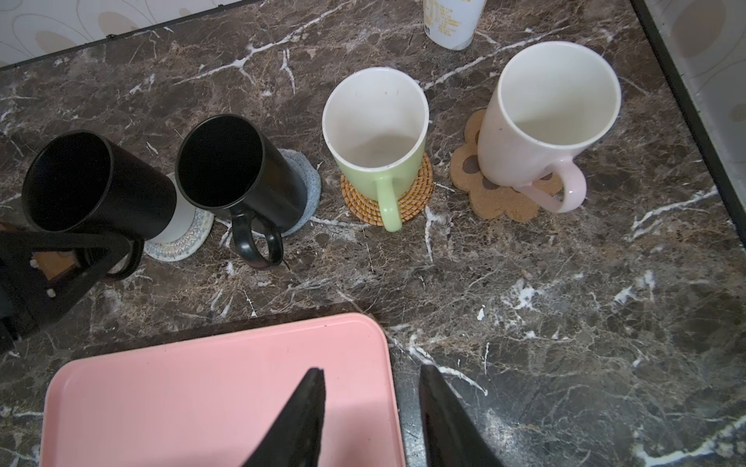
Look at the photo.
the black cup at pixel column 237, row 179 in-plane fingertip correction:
Left: 6.0 in / up: 0.3 in.
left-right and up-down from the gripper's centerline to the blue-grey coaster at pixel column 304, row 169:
Left: 3.3 in / up: 0.4 in.
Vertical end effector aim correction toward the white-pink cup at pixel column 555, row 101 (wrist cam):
Up.
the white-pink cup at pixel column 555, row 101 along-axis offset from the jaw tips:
7.4 in.
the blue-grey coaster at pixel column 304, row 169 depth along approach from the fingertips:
9.8 in.
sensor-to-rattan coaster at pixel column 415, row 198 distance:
11.5 in.
